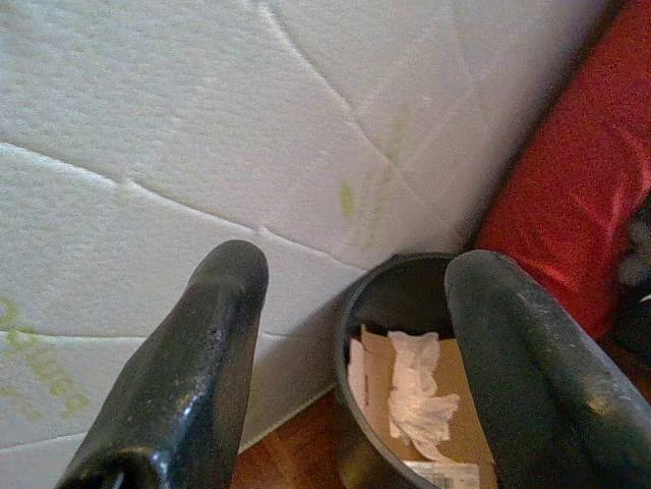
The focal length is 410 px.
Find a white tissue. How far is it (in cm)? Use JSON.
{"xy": [419, 415], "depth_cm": 50.0}
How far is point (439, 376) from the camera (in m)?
0.530
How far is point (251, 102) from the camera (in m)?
0.248
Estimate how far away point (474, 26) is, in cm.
33.2
